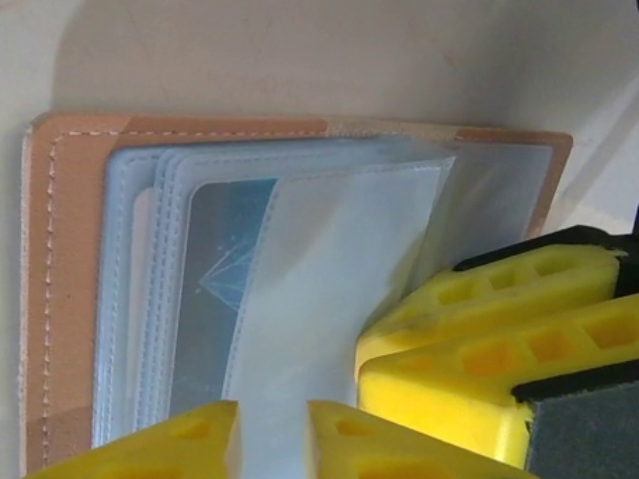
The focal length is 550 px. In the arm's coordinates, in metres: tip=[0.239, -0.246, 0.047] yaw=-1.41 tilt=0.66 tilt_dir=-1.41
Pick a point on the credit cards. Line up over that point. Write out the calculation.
Credit cards: pixel (221, 285)
Spot straight below the gripper: (195, 353)
Offset right in the picture: about 0.007 m
Offset up in the picture: about 0.013 m
Picture right, in the arm's axes = (cos(yaw), sin(yaw)) = (cos(-1.41), sin(-1.41)) = (0.160, -0.987)
Picture up, in the arm's axes = (-sin(yaw), cos(yaw)) = (0.987, 0.160)
Move = offset right * picture right + offset up * picture up = 0.007 * (0.160, -0.987) + 0.013 * (0.987, 0.160) = (0.014, -0.005) m
Goal = tip + move = (0.239, -0.246) + (0.014, -0.005) = (0.253, -0.251) m
Distance to move = sqrt(0.014^2 + (-0.005)^2) = 0.015 m
Lined up already (within 0.02 m)? 0.015 < 0.02, so yes
